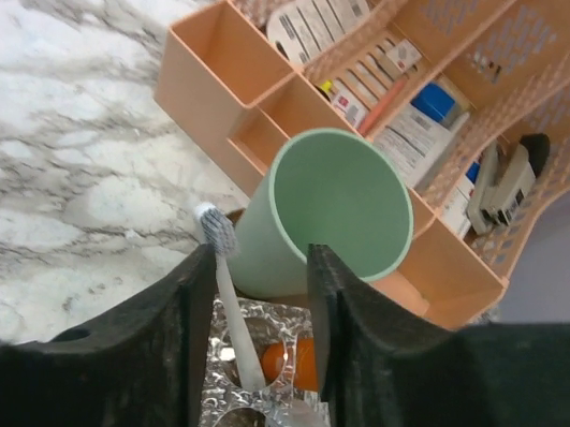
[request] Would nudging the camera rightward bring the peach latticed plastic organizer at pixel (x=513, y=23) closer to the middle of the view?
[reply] Yes.
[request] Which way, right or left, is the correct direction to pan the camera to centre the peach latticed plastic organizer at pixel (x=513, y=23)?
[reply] Right.
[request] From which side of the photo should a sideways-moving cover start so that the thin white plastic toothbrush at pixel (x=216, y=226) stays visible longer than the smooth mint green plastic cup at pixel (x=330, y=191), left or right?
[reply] Right.
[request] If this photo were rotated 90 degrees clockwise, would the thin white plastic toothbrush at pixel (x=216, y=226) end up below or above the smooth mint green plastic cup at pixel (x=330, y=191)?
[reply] Above.
